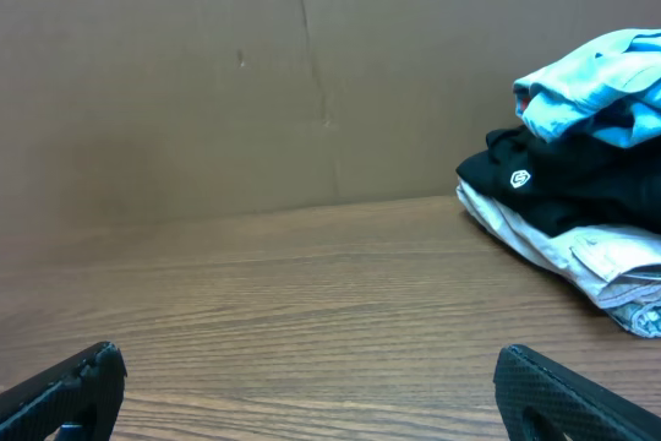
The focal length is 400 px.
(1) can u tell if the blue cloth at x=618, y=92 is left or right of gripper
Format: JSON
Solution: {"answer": "right"}
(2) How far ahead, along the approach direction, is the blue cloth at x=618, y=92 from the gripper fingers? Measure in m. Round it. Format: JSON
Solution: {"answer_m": 0.23}
